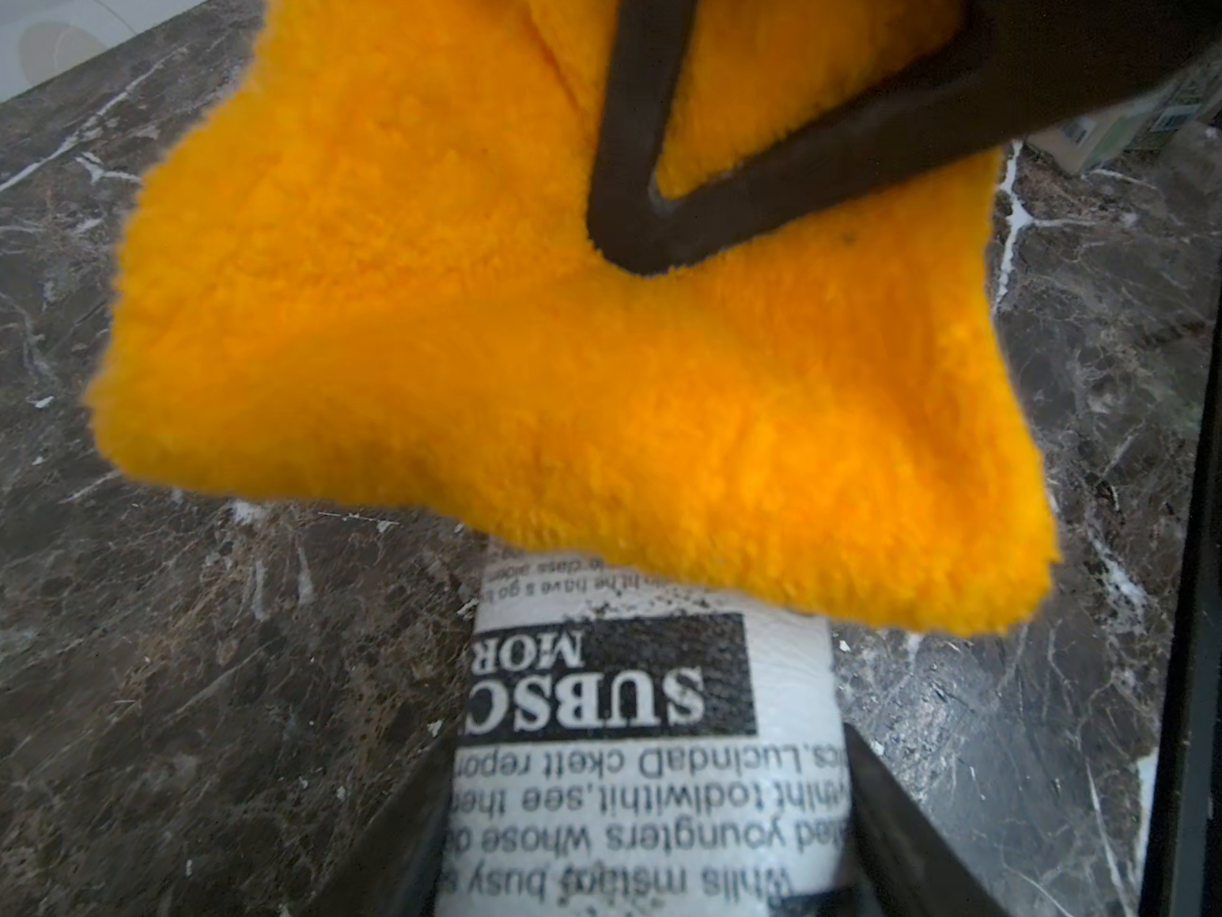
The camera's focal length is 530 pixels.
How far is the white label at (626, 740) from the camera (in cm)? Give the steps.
Real size: about 5.4 cm
Endpoints: (459, 740), (842, 740)
Size in the image = 842 - 459 = 383 px
Distance = focal length * real size / size in the image = 530 * 5.4 / 383 = 7.5 cm
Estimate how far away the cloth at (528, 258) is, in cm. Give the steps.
Real size: about 11.6 cm
Endpoints: (145, 183), (998, 351)
Size in the image = sqrt((998 - 145)^2 + (351 - 183)^2) = 869 px
Distance = focal length * real size / size in the image = 530 * 11.6 / 869 = 7.1 cm
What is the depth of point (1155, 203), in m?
0.323
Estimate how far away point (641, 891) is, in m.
0.064
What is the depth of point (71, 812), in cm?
17.5
